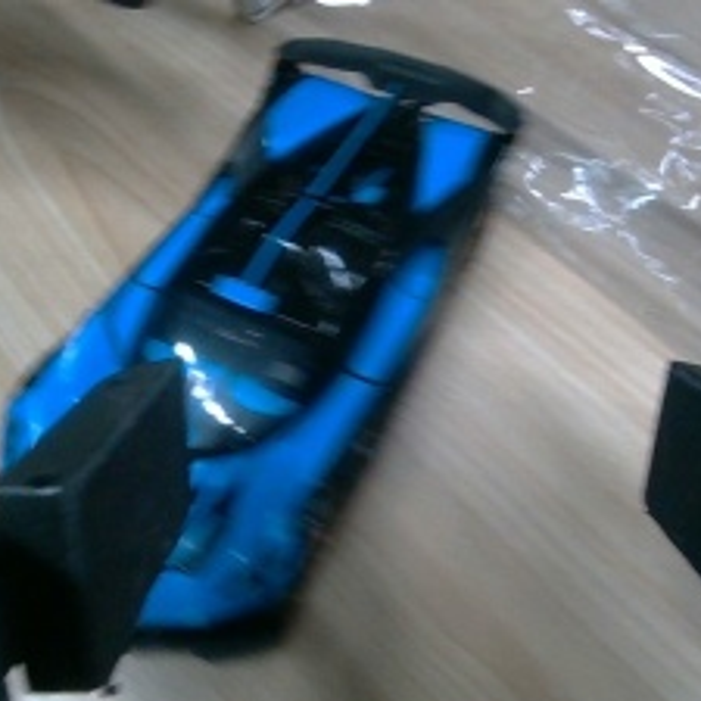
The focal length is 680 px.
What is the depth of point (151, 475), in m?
0.08
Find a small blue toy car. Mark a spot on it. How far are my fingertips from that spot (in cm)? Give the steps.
Where the fingertips would meet: at (404, 412), depth ≈ 11.2 cm
Small blue toy car: at (285, 288), depth ≈ 14.4 cm
Ahead = object depth − fingertip depth = 14.4 − 11.2 = 3.2 cm
Right of the fingertips ≈ -2.3 cm
Down from the fingertips ≈ -2.5 cm
Total distance = √(ahead² + right² + down²) = √(3.2² + (-2.3)² + (-2.5)²) = 4.7 cm
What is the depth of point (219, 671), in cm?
12.9
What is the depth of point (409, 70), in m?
0.17
